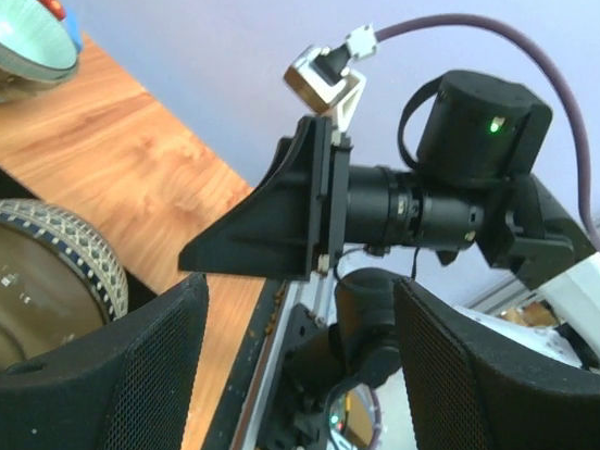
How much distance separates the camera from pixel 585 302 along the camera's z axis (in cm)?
38.5

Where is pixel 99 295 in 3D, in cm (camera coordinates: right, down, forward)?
(-10.0, 3.5, 23.2)

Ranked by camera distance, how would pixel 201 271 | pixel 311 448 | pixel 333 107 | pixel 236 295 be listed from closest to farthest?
pixel 201 271
pixel 333 107
pixel 311 448
pixel 236 295

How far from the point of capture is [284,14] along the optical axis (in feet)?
1.99

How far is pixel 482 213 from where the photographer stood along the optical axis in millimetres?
326

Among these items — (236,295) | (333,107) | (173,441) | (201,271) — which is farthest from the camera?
(236,295)

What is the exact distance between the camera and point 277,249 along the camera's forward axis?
28.8 cm

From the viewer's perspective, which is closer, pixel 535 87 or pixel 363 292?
pixel 363 292

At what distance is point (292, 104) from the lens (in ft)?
2.15

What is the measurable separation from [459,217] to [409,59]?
1.186ft

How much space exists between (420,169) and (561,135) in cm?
40.8

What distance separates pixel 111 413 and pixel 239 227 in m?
0.21

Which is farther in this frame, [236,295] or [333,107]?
[236,295]

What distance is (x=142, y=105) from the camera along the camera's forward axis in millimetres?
588

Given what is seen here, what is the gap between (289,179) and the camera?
0.924 ft

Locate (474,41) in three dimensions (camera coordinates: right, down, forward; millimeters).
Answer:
(222, -233, 594)

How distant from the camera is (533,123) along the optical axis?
11.30 inches

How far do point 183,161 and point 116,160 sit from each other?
102mm

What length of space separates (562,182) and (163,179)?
20.95 inches

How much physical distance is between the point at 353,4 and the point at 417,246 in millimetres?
392

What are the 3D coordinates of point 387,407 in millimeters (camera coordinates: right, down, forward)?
(104, 216, 555)

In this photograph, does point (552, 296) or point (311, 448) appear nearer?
point (552, 296)

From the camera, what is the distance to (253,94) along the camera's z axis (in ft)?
2.15
